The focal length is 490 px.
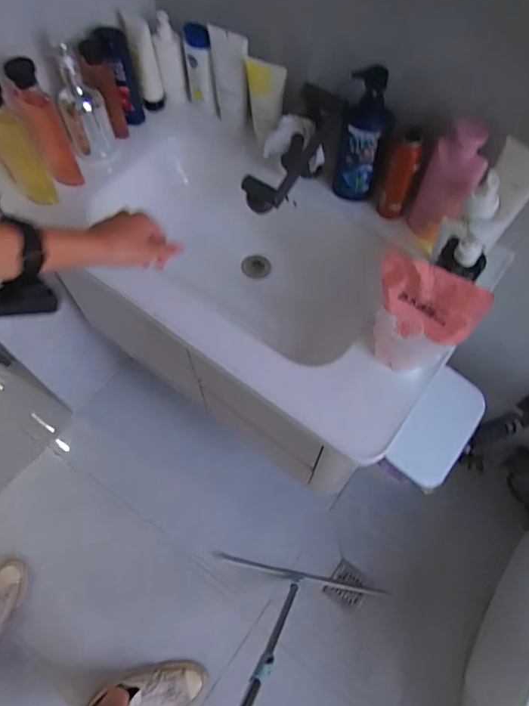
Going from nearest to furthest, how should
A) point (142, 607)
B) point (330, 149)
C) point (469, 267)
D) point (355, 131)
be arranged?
point (469, 267)
point (355, 131)
point (330, 149)
point (142, 607)

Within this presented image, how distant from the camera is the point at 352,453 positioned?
2.315 feet

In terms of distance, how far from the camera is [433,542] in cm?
164.2

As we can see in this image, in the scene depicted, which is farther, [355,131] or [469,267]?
[355,131]

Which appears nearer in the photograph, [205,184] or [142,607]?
[205,184]

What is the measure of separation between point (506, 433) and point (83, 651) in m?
1.324

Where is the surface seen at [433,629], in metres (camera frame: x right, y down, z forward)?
(0.527, 0.859, 1.511)

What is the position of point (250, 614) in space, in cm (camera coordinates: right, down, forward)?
(-3.9, 74.2, 139.3)

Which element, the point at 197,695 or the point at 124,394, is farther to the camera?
the point at 124,394

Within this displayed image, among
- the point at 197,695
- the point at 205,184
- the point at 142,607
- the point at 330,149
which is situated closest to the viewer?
the point at 330,149

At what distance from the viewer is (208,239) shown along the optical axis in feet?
3.349

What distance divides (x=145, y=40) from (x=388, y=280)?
64.6 cm

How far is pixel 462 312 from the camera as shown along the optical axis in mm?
597

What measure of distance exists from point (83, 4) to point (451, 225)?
0.788 m

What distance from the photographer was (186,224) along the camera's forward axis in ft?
3.324

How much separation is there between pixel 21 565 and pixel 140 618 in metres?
0.372

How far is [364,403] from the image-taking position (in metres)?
0.728

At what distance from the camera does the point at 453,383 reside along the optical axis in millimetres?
1088

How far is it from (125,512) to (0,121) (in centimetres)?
122.9

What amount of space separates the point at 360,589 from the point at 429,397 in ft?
2.195

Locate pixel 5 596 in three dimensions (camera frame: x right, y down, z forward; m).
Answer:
(-0.687, 0.645, 1.317)

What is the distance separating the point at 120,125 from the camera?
97.0 cm

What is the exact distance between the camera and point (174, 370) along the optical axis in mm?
1251
